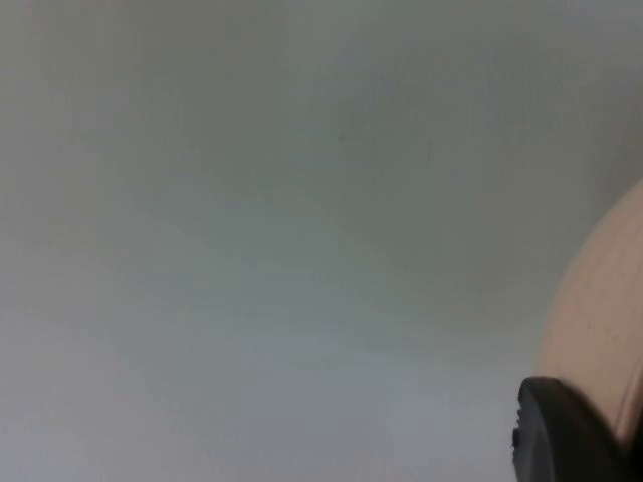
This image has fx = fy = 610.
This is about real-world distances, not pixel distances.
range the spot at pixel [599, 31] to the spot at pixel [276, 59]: 132 mm
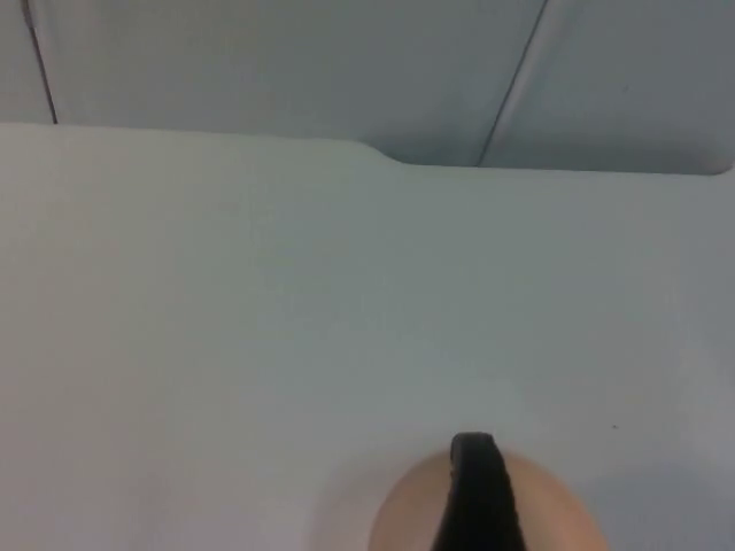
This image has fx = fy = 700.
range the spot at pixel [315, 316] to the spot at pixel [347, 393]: 70 mm
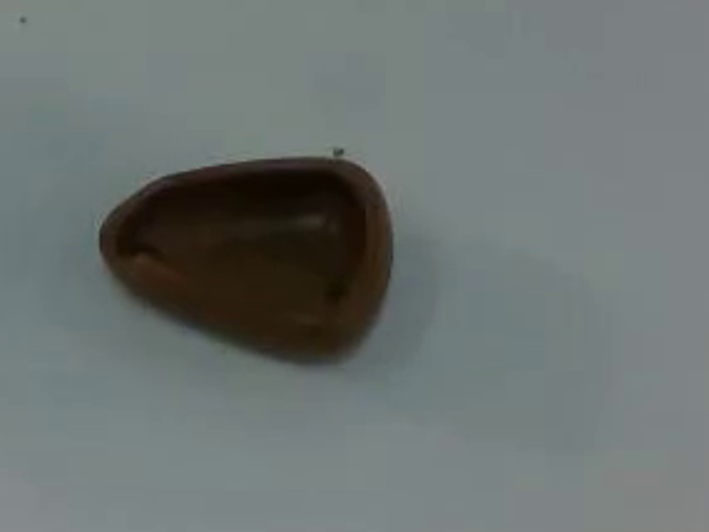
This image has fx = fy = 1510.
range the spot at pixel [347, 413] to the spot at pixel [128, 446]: 68 mm
